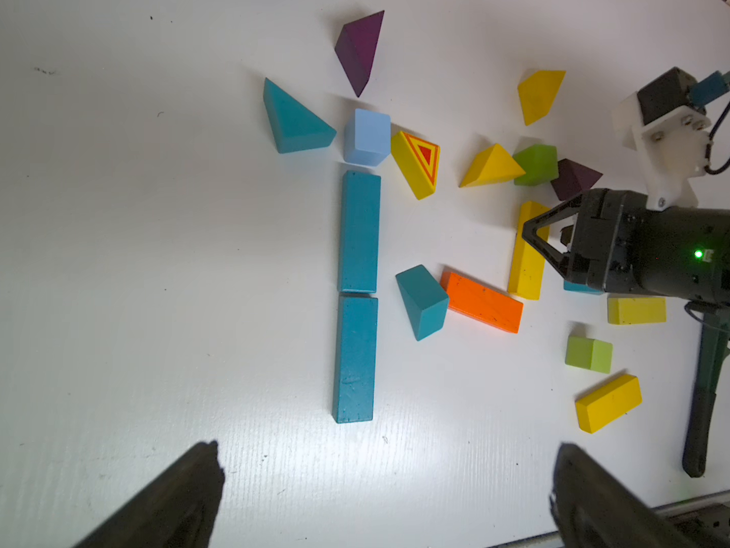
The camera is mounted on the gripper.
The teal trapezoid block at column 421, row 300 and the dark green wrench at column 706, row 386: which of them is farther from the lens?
It would be the dark green wrench.

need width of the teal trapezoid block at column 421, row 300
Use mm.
Just about 36 mm.

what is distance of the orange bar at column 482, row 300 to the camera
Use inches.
The depth is 12.4 in.

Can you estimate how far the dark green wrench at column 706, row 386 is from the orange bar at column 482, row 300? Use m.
0.383 m

